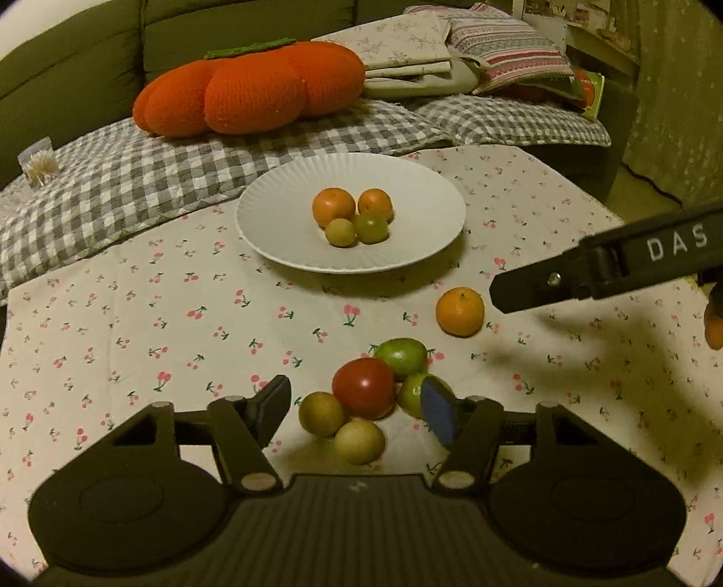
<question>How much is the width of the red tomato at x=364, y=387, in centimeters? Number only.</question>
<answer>3.7</answer>
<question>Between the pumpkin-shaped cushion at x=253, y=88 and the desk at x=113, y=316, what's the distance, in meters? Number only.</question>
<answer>0.293</answer>
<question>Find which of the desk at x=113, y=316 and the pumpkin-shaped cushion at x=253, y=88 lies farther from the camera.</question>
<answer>pumpkin-shaped cushion</answer>
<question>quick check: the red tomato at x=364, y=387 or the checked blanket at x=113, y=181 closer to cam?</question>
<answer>red tomato</answer>
